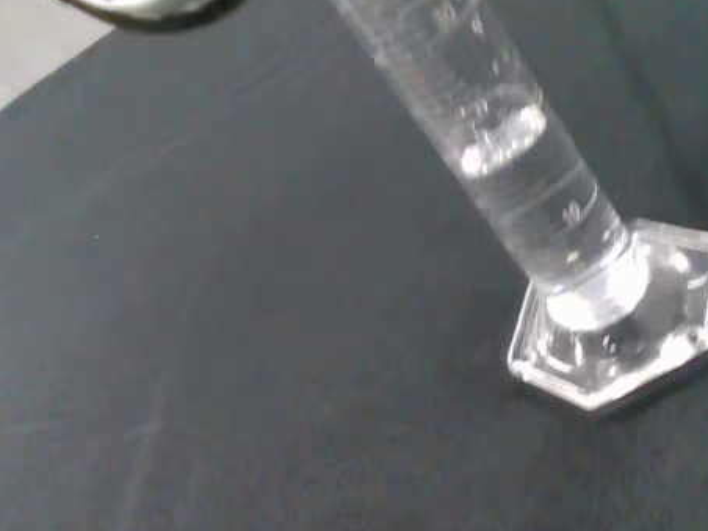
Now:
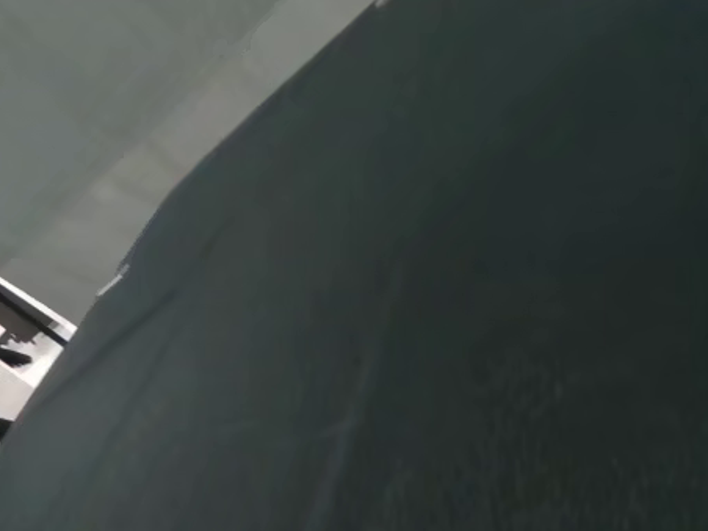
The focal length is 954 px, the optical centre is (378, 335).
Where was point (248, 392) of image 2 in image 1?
[45, 396]
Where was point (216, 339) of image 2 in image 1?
[1, 344]
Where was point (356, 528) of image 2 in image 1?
[167, 511]
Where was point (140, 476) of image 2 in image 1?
out of view
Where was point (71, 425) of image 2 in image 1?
out of view
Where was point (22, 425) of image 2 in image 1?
out of view
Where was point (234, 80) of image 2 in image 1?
out of view
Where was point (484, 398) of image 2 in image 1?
[270, 409]
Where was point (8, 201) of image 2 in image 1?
out of view
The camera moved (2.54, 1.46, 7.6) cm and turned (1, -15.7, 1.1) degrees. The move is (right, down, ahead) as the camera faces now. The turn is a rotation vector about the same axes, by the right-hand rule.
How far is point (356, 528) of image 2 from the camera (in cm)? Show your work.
Match in image 1: (167, 511)
Lens distortion: small
With the camera's turn undone = (167, 511) rotated by (-1, 15.7, -1.1) degrees = (435, 526)
Parallax in x = 435 − 356 = 79 px
Pixels from centre = 435 − 378 = 57 px
Depth = (focal length × move right − pixels from centre × move ahead) ÷ parallax = (954 × 2.54 − 57 × 7.6) ÷ 79 = (2423.16 − 433.2) ÷ 79 = 1989.96 ÷ 79 = 25.2 cm
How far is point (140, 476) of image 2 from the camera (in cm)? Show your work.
Match in image 1: out of view, so can't triangulate
Estimated depth ≈ 41.5 cm
